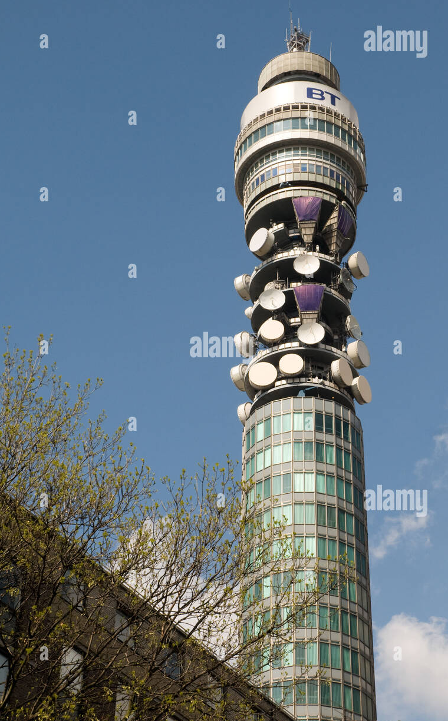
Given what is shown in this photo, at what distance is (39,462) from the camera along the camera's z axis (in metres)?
25.8

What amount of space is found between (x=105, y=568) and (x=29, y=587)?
2406mm

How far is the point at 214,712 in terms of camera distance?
1048 inches

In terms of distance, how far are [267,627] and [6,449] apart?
10.3 meters

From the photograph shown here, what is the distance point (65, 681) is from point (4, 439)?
25.4 feet

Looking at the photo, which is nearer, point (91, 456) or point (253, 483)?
point (91, 456)

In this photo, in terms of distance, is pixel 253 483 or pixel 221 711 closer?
pixel 221 711

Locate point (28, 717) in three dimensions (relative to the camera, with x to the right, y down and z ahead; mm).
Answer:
(-4930, 9032, 21944)

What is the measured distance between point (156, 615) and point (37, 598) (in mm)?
4154

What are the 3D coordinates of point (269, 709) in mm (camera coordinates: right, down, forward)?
(2926, 22687, 56465)

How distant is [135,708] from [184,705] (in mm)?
1985

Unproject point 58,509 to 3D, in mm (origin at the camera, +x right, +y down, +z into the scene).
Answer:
(-4791, 4327, 25308)

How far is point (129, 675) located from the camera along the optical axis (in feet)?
99.1

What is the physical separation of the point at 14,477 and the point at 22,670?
534cm

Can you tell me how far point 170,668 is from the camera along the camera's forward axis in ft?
143

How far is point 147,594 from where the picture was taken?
2650cm

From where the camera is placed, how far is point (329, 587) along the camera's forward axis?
30065mm

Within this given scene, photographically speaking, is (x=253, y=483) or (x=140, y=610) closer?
(x=140, y=610)

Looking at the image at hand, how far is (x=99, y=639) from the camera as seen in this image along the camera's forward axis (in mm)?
29129

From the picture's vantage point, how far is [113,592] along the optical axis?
26389 millimetres

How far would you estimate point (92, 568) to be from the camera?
26.2 metres
